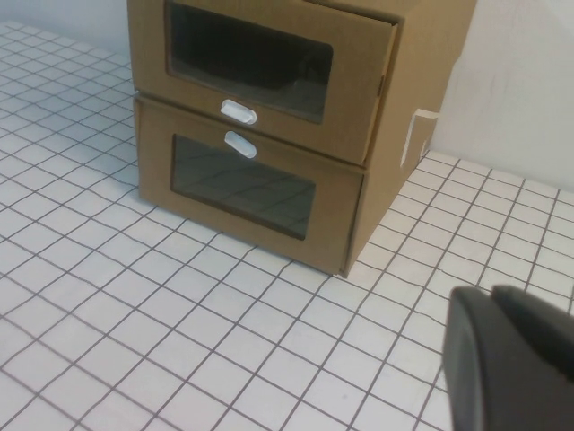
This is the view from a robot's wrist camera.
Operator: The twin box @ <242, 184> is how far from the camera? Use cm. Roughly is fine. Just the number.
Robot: 60
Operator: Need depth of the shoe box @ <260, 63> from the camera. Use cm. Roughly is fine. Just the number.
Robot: 51
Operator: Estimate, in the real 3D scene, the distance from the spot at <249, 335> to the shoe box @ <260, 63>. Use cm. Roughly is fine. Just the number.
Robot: 26
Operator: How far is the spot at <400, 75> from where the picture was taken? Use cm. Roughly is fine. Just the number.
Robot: 48
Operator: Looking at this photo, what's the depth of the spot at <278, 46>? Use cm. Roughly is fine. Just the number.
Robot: 49
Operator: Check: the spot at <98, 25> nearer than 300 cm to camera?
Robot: Yes
